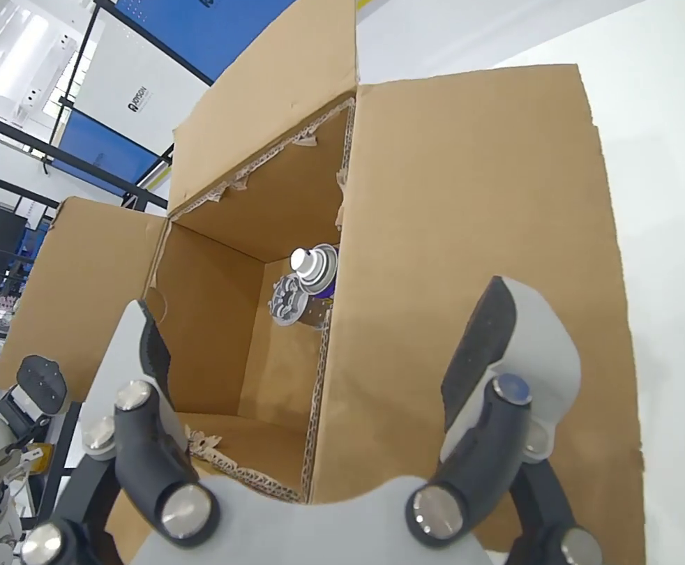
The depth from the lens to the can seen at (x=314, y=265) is 10.2 inches.
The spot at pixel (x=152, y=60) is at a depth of 99.5 inches.
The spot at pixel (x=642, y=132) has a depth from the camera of 9.3 inches.
